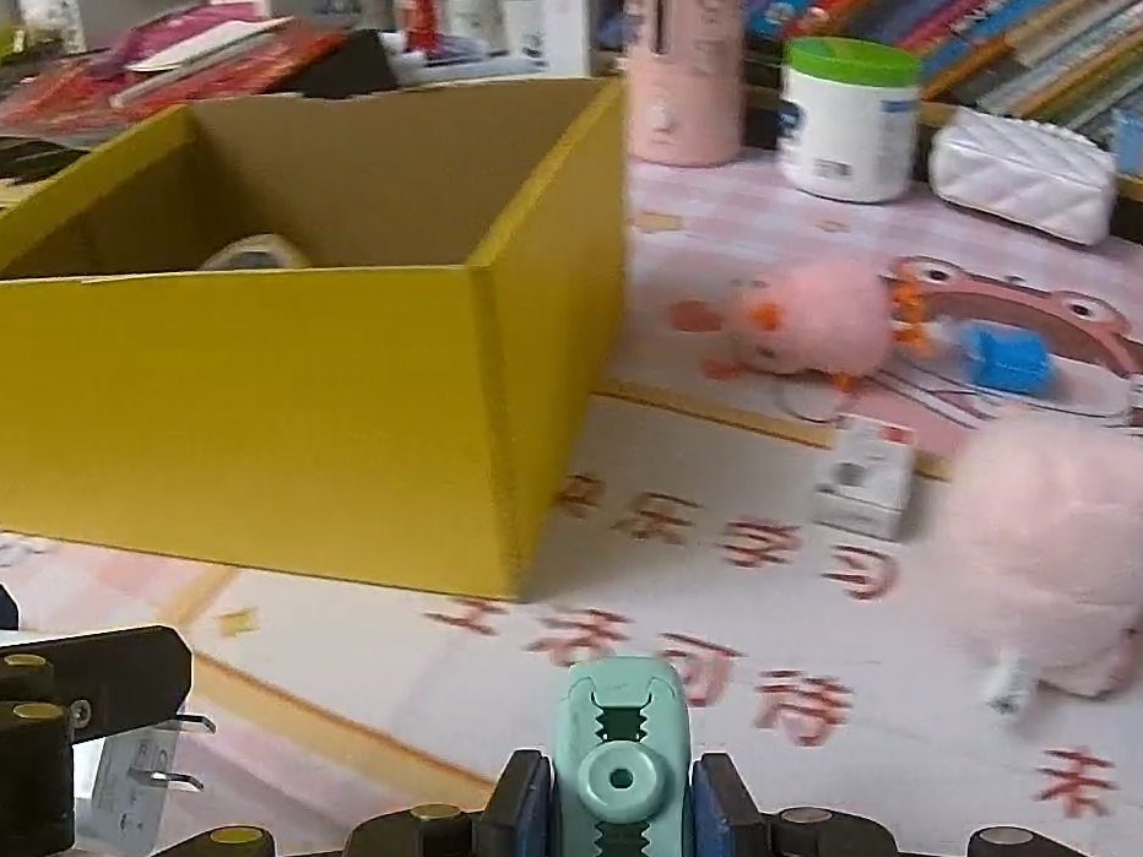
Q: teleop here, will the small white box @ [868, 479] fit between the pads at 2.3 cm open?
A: no
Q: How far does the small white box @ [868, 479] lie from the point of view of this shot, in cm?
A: 32.4 cm
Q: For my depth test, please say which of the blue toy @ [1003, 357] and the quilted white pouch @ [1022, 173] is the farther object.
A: the quilted white pouch
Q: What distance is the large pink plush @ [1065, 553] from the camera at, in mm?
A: 233 mm
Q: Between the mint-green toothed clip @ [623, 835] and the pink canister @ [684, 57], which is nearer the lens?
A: the mint-green toothed clip
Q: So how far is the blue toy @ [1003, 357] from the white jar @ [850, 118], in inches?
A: 9.3 in
